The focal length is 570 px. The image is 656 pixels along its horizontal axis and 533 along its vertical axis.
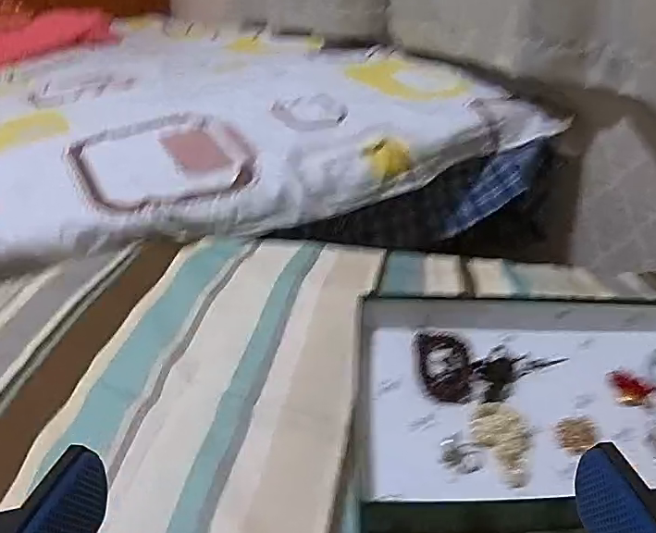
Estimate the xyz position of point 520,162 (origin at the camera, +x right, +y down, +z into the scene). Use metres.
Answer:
(0.341, -0.188, 0.965)

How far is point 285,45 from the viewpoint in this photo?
150.0 centimetres

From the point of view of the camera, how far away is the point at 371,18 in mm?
1358

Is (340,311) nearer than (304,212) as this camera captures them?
Yes

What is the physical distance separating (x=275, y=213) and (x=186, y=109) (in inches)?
11.93

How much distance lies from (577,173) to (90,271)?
0.96 meters

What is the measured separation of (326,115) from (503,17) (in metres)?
0.41

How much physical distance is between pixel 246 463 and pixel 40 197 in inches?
19.18

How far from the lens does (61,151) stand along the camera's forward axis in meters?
0.76

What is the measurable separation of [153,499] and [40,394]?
5.85 inches

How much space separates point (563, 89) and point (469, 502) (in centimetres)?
100.8

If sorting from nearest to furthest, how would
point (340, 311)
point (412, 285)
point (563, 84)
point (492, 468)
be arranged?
point (492, 468) < point (340, 311) < point (412, 285) < point (563, 84)

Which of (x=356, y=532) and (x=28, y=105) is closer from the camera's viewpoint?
(x=356, y=532)

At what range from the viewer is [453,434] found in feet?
1.21

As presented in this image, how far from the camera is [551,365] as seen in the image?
0.43 meters

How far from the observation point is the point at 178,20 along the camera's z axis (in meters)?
2.46

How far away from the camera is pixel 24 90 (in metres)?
1.21

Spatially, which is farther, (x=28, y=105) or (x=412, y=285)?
(x=28, y=105)

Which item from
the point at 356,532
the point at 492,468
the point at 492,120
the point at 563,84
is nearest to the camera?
the point at 356,532

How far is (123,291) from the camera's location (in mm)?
534

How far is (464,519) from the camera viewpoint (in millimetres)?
288

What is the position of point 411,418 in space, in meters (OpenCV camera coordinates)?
(0.057, 0.105, 0.382)

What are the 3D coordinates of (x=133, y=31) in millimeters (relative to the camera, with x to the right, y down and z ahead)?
(-827, -1002, 2186)
